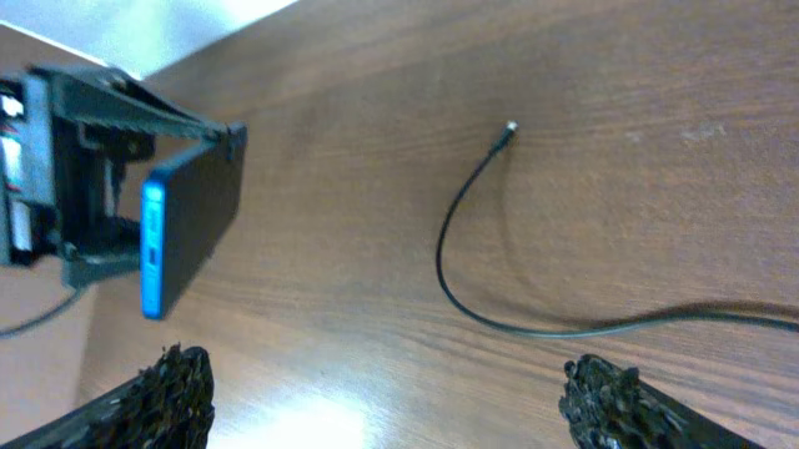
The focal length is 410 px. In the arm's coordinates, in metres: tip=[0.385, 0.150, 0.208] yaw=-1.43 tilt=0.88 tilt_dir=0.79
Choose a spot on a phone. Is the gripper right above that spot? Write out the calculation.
Phone: pixel (192, 185)
Spot straight below the gripper: (592, 341)
Gap right in the image ≈ -0.136 m
Gap up in the image ≈ 0.077 m
Image right, in the arm's axes = (cos(yaw), sin(yaw)) = (cos(-1.43), sin(-1.43)) = (0.140, -0.990)
Image up, in the arm's axes = (-sin(yaw), cos(yaw)) = (0.990, 0.140)
Move = gap right × image right + gap up × image up = -0.136 × (0.140, -0.990) + 0.077 × (0.990, 0.140) = (0.057, 0.145) m
New position = tip + move = (0.385, 0.150) + (0.057, 0.145) = (0.442, 0.295) m
Length of the move = √(0.057² + 0.145²) = 0.156 m
Lined up (within 0.02 m)? 0.156 ≥ 0.02, so no
